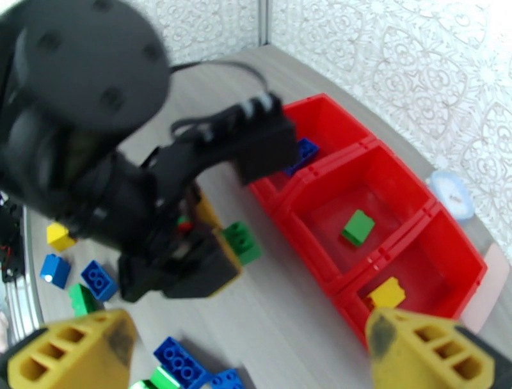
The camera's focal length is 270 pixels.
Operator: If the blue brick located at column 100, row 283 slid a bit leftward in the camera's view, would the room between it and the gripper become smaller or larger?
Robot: larger
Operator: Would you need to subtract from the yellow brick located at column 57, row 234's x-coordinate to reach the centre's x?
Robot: no
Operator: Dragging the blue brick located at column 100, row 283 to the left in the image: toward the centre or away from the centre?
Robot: away from the centre
